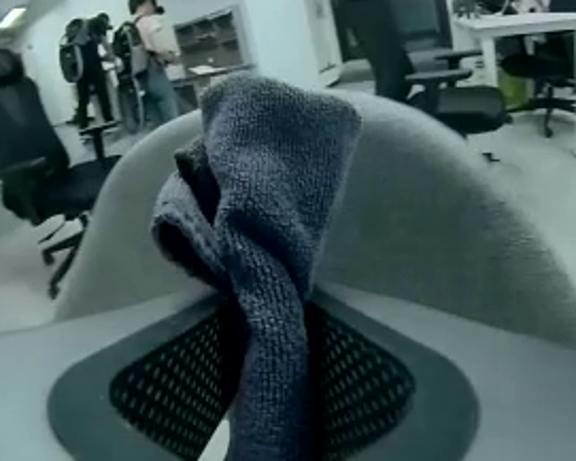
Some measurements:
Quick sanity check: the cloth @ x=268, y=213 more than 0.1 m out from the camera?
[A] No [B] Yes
[A]
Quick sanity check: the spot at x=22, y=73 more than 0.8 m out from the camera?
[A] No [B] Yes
[B]
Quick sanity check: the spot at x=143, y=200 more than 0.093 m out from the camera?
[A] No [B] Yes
[B]
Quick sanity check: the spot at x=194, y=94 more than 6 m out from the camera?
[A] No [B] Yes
[A]
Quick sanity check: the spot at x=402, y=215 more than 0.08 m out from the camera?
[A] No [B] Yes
[B]
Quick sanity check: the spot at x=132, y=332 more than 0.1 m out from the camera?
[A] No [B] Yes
[A]
